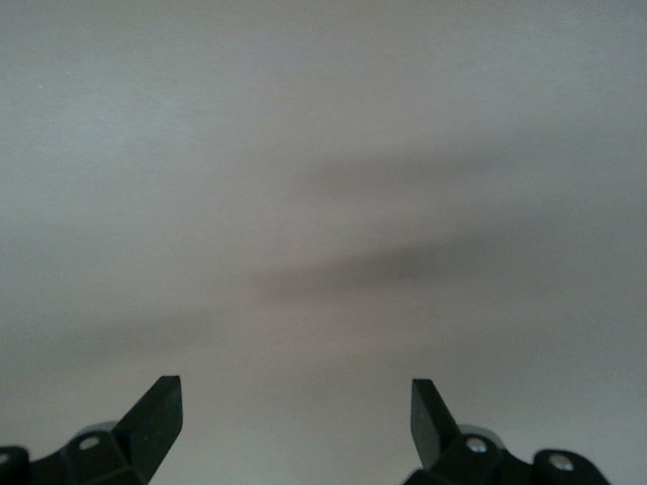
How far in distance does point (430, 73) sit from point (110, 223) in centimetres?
28.1

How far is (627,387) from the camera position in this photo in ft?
1.298

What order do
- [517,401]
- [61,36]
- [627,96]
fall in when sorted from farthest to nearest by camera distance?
[517,401]
[627,96]
[61,36]

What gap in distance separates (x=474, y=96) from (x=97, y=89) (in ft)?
0.949

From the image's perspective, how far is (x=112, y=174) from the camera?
0.306m

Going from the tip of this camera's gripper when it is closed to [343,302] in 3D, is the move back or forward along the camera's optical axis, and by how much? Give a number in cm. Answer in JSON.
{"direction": "forward", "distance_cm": 18.5}

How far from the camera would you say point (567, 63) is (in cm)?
30.8

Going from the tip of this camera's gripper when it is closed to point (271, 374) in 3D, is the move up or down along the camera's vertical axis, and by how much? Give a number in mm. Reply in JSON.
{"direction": "down", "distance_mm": 61}

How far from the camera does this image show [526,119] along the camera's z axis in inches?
12.51

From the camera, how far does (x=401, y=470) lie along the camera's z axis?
0.403 meters

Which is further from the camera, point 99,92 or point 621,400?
point 621,400

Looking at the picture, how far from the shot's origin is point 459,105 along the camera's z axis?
12.25 inches

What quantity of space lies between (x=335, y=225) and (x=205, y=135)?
12.5 centimetres

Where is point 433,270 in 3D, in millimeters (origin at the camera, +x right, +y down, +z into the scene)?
(95, 23, 346)

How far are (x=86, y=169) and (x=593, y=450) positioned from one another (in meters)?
0.561

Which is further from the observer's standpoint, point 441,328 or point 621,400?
point 621,400

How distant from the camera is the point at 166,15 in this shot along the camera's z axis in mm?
279

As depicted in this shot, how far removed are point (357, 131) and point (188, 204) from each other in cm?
14.8

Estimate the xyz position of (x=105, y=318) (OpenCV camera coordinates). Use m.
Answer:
(-0.191, 0.065, 0.337)

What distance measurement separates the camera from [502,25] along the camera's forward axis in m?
0.297

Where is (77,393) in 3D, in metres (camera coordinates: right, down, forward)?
(-0.227, 0.137, 0.354)

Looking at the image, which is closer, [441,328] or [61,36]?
[61,36]

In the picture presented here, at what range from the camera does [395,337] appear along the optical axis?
0.362m

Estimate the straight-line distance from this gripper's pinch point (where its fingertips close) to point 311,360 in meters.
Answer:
0.203

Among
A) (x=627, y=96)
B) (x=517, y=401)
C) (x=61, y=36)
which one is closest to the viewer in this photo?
(x=61, y=36)

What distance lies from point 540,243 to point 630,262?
0.306ft

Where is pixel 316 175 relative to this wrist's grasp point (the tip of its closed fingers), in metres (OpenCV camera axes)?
(0.003, -0.115, 0.154)
